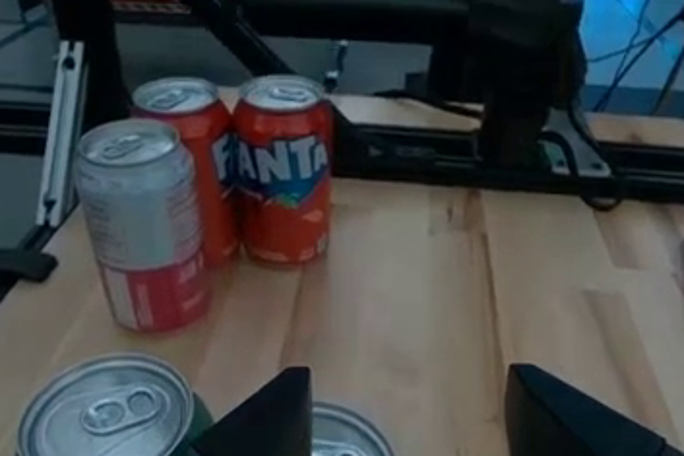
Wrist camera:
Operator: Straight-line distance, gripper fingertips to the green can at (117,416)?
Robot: The fingertips are 4.9 in from the green can at (117,416).
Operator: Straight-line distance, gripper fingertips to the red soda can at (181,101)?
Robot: The fingertips are 13.1 in from the red soda can at (181,101).
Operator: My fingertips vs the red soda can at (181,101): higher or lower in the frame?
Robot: In the frame, the fingertips appear lower than the red soda can at (181,101).
